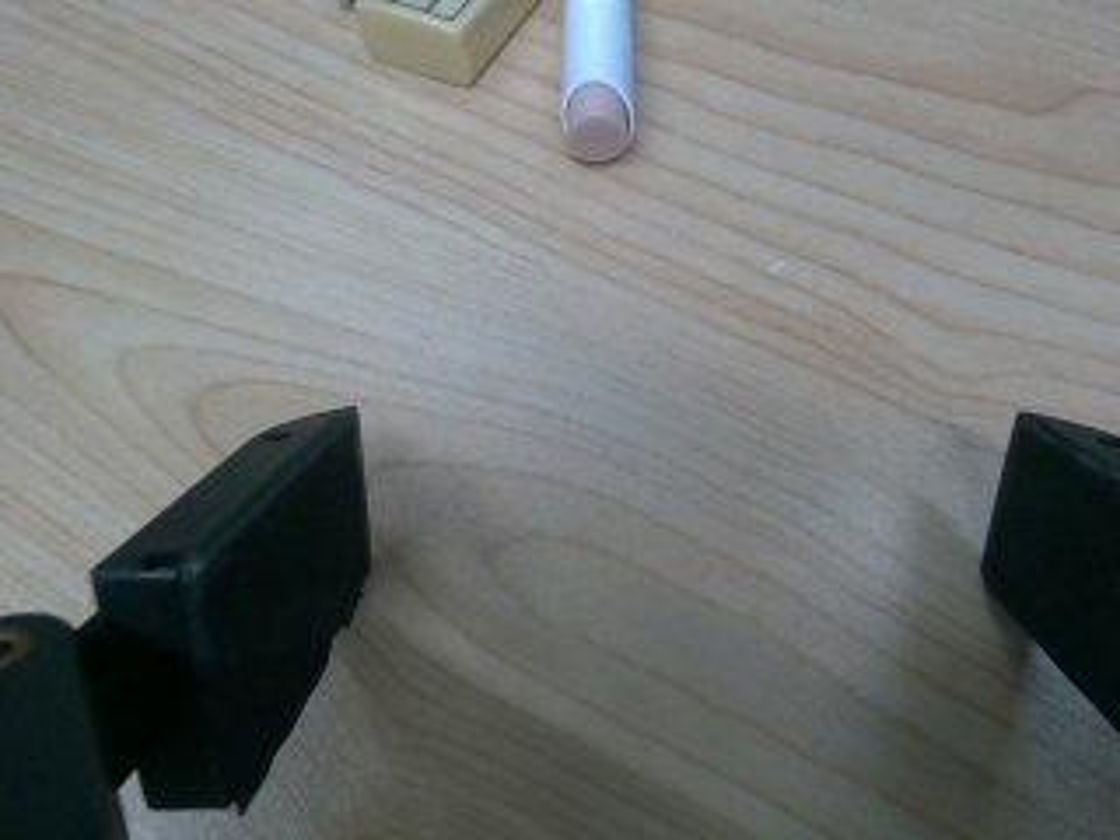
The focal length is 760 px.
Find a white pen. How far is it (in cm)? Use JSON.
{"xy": [596, 61], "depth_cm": 13.0}
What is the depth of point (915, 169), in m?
0.134
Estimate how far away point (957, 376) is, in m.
0.115
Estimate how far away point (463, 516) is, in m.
0.105
